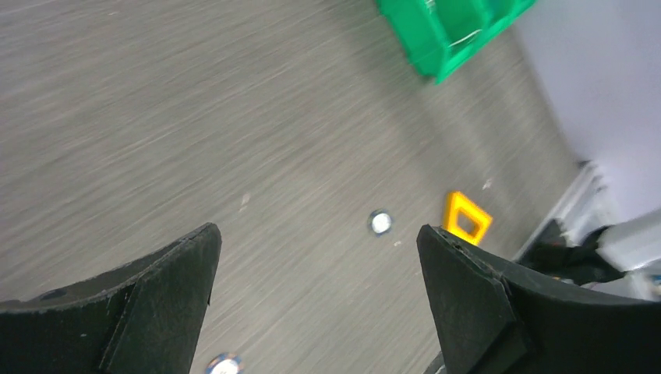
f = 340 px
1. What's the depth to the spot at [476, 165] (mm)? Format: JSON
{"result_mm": 616}
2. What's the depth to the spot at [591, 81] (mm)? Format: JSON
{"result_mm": 705}
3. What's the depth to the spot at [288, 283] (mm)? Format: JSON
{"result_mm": 437}
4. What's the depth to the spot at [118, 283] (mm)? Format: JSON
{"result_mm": 80}
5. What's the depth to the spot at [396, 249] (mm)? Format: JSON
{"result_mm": 519}
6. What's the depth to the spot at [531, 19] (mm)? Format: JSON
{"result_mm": 708}
